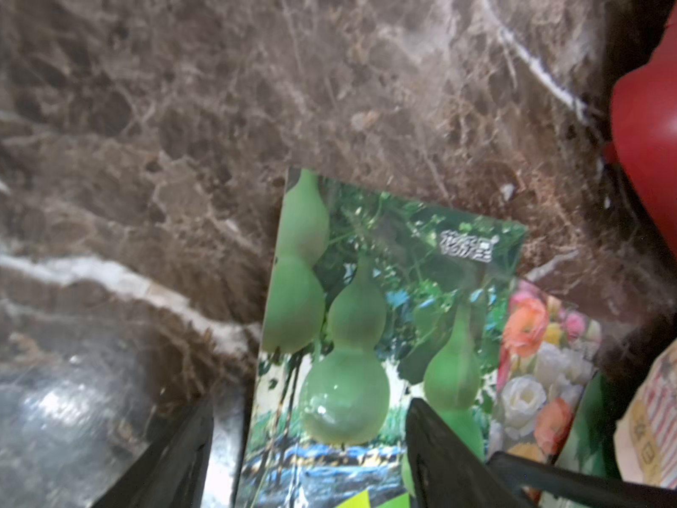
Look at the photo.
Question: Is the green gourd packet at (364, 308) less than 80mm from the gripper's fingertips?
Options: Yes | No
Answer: Yes

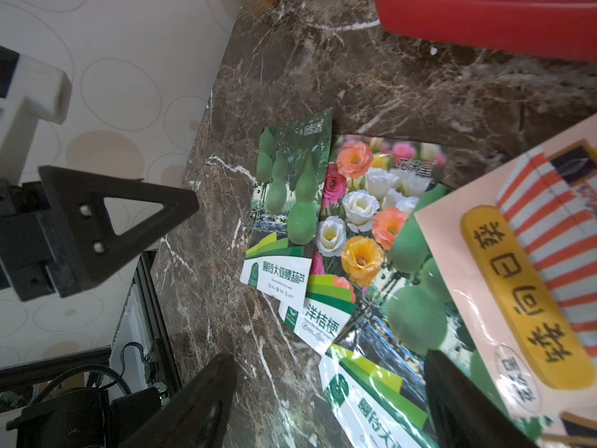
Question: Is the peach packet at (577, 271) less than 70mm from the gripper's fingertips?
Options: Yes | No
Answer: No

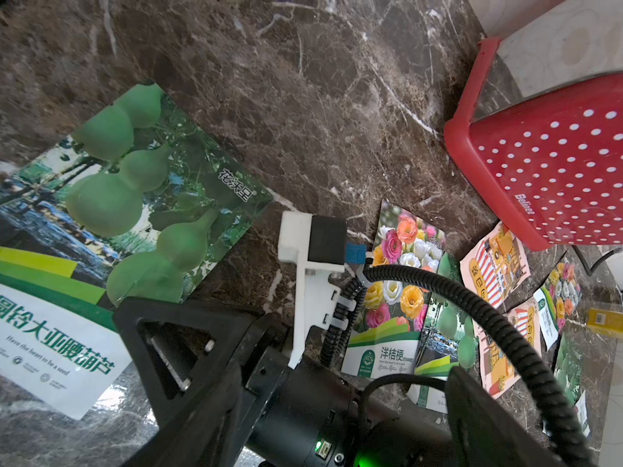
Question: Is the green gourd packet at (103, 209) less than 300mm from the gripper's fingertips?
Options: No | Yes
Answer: Yes

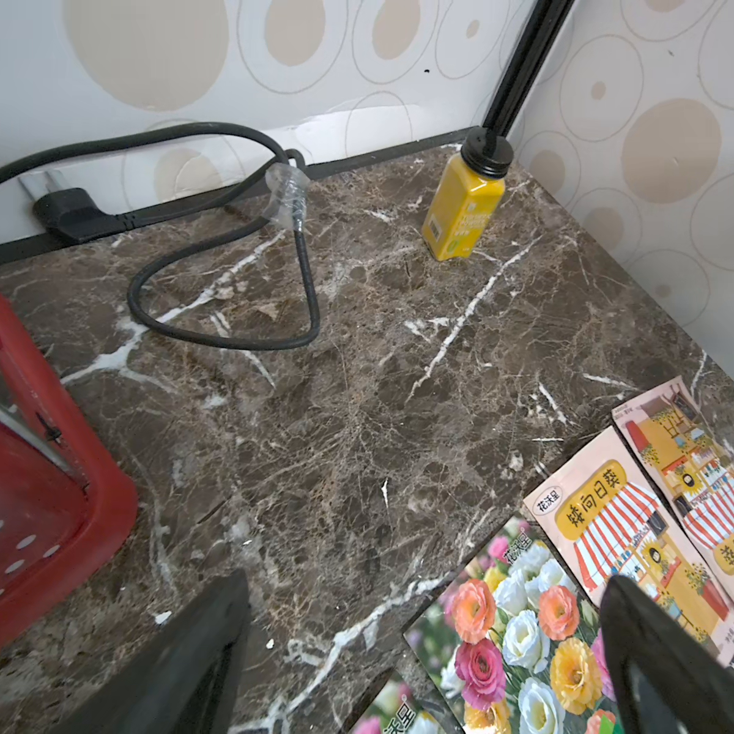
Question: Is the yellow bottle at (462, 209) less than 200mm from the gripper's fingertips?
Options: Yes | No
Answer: No

